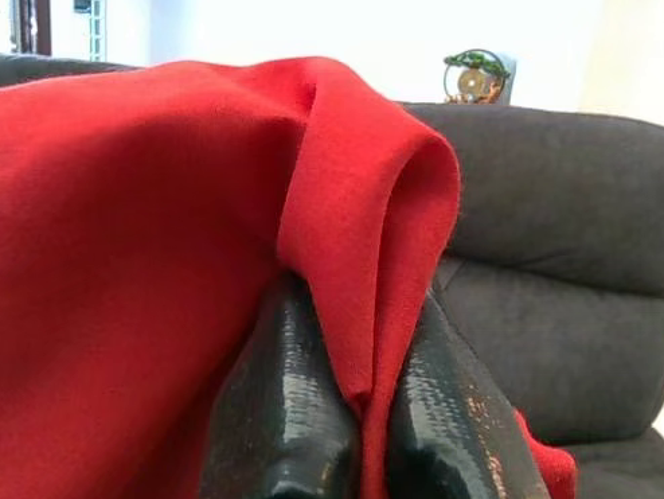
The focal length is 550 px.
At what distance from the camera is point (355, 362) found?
0.204ft

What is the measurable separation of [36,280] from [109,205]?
1.7 centimetres

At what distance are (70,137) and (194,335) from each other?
0.122 feet

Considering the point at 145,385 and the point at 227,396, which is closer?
the point at 227,396

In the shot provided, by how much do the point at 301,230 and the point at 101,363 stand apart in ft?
0.130

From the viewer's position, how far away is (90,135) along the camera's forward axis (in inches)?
3.16

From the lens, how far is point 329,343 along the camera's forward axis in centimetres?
6.4

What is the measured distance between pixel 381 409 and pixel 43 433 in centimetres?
5.2

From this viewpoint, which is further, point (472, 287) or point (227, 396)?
point (472, 287)

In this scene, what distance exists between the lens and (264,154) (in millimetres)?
84

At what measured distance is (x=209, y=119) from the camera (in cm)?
8.1

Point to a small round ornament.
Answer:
(473, 77)

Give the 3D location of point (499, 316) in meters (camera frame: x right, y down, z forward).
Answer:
(0.213, 0.086, 0.711)

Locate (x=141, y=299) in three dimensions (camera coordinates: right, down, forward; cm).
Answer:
(-3.1, 0.8, 8.6)

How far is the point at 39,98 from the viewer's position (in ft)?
0.305

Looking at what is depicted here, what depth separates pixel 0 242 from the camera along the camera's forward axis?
0.265ft

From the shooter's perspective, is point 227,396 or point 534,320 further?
point 534,320

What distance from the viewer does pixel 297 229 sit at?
7.2cm
